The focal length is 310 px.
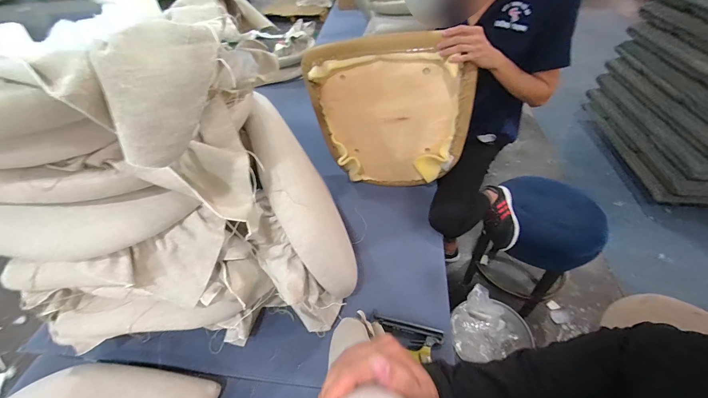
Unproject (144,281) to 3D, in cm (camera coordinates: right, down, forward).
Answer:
(-39.1, 15.3, 58.6)

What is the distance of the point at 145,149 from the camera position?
0.339 meters

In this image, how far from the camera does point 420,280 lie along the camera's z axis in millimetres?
895

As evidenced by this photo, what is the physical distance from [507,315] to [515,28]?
0.999m

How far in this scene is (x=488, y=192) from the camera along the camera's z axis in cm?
125.7

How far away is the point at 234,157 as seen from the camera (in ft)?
1.619

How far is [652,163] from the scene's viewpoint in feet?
6.257

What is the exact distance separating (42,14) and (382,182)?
93.4 cm

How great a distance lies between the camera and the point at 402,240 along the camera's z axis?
989 mm

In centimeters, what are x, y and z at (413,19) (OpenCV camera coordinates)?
(27.1, -81.2, 142.3)

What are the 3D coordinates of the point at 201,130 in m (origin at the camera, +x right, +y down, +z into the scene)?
(-0.235, -0.106, 0.484)

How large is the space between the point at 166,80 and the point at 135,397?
64.0cm

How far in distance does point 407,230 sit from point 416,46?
0.536 m

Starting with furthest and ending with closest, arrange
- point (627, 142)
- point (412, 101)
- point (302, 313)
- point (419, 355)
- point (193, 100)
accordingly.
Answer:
1. point (627, 142)
2. point (412, 101)
3. point (302, 313)
4. point (419, 355)
5. point (193, 100)

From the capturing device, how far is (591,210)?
4.167 ft

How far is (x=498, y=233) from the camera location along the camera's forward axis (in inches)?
47.74

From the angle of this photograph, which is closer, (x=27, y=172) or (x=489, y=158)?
(x=27, y=172)

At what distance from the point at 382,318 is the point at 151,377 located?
51.5cm

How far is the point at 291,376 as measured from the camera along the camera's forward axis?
733mm

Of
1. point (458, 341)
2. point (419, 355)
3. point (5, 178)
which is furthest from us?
point (458, 341)

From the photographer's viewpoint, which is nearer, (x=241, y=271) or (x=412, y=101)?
(x=241, y=271)

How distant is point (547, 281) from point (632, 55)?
1871mm

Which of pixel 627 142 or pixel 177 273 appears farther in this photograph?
pixel 627 142
